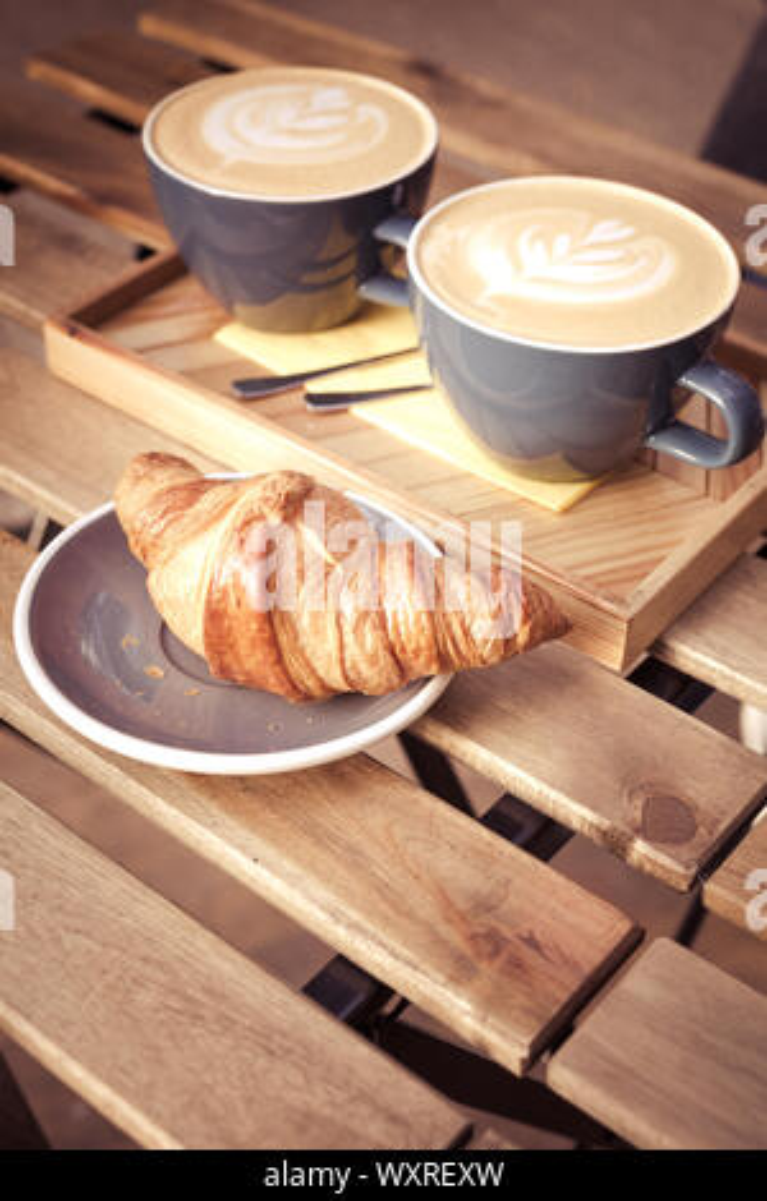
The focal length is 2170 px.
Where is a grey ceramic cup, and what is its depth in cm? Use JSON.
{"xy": [285, 241], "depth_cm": 81.0}
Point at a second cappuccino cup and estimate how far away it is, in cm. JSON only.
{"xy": [287, 185], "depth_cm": 81.1}
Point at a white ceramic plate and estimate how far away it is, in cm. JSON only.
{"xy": [172, 683], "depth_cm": 69.8}
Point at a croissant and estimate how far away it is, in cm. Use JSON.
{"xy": [310, 586], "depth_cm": 66.7}
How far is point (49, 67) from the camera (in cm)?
108.0
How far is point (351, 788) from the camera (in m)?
0.690
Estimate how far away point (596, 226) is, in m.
0.783
